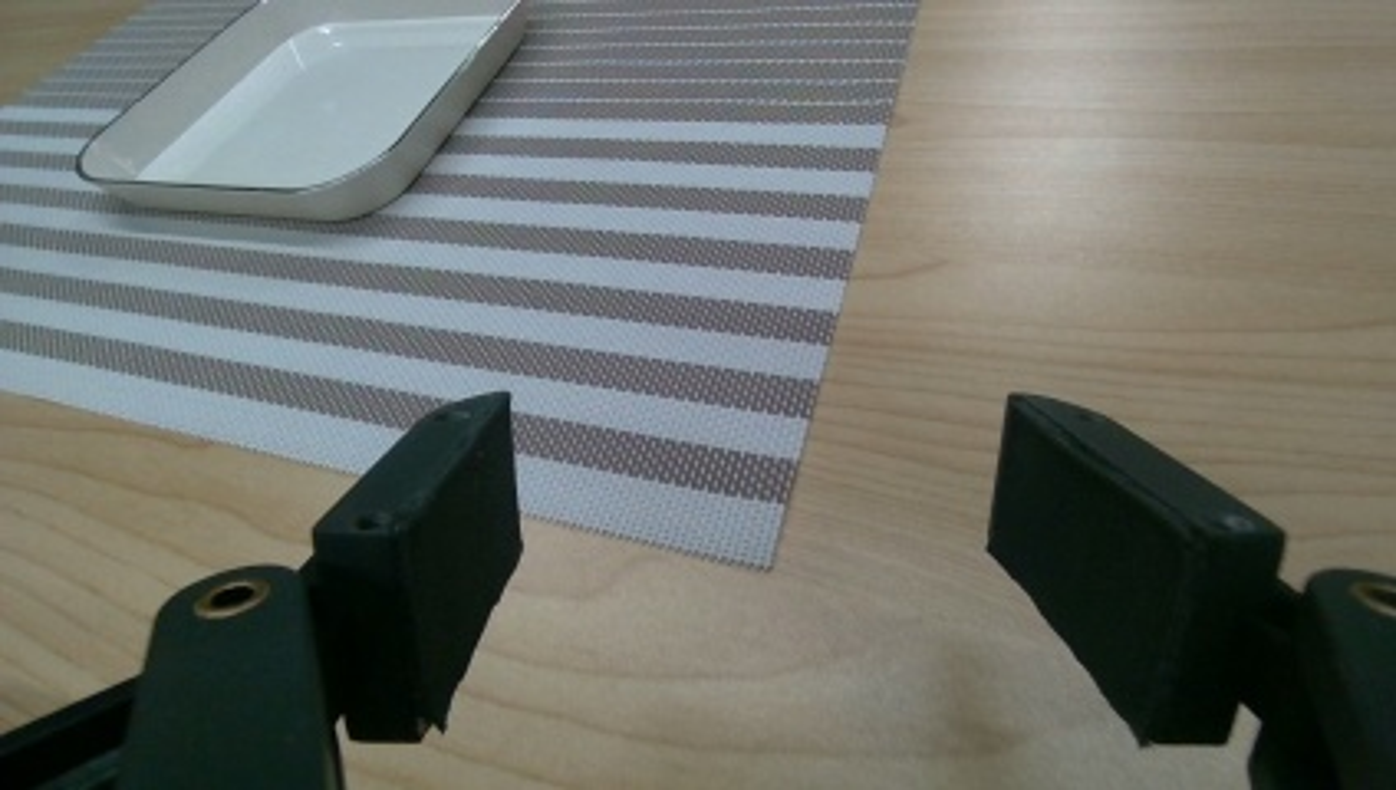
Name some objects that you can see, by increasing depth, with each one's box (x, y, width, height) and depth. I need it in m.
1. striped placemat: [0, 0, 919, 566], 0.217 m
2. white enamel tray: [76, 0, 451, 221], 0.304 m

